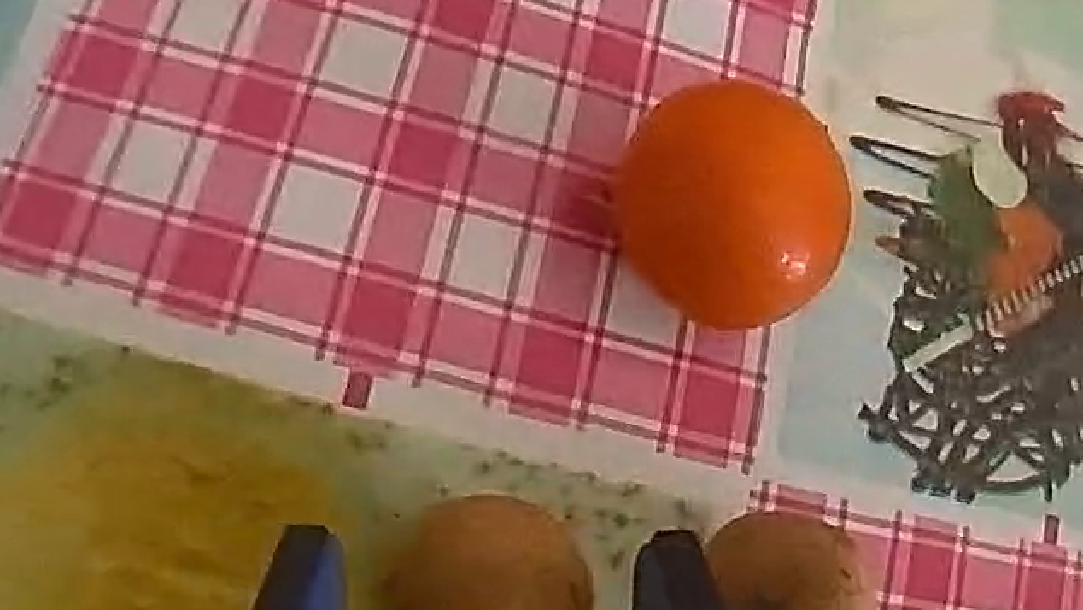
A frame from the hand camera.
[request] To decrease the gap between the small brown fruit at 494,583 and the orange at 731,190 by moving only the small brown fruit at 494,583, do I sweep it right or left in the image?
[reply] right
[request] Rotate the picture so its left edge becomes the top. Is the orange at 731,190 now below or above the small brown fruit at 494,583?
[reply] below
